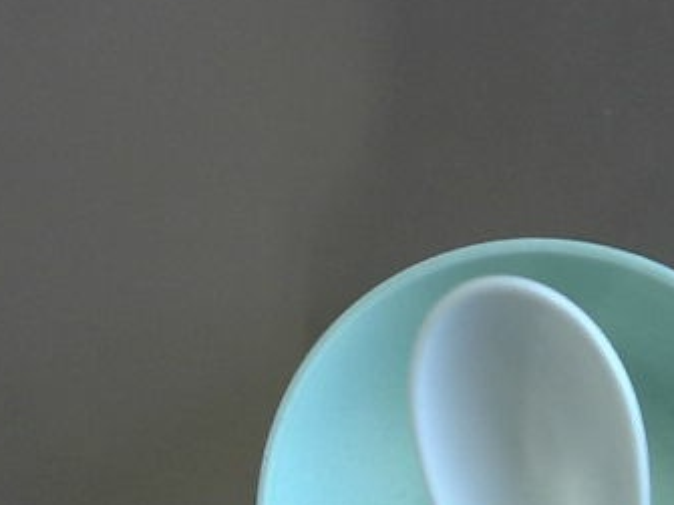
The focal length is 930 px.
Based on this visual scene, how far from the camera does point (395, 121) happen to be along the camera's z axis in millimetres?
268

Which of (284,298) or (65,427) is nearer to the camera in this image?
(284,298)

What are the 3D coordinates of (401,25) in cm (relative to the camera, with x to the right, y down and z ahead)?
(1.9, -6.5, 26.8)

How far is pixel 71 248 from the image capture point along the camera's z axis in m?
0.323

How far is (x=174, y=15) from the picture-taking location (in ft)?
1.006

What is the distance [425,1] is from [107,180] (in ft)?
0.399

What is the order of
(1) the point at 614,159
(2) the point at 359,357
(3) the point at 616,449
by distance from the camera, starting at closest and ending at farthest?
1. (3) the point at 616,449
2. (2) the point at 359,357
3. (1) the point at 614,159

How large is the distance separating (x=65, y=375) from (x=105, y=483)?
0.039 meters

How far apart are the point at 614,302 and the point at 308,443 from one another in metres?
0.078

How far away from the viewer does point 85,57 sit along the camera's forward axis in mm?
323

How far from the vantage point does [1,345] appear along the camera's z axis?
0.337 meters

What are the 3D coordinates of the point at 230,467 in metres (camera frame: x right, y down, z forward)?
(-0.033, 0.067, 0.291)

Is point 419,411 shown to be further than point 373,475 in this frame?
No

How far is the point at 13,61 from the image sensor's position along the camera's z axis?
338 millimetres

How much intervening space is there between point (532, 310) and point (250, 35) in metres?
0.148

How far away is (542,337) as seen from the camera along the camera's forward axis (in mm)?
183

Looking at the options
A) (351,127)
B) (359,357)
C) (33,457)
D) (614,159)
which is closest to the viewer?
(359,357)

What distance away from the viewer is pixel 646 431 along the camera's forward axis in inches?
8.64

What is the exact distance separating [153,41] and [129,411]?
4.68 inches

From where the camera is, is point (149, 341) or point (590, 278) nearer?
point (590, 278)

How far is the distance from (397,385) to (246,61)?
0.122 meters

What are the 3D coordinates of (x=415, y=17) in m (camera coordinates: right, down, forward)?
(0.022, -0.066, 0.266)

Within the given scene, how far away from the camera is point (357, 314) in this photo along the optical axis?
20.7 centimetres
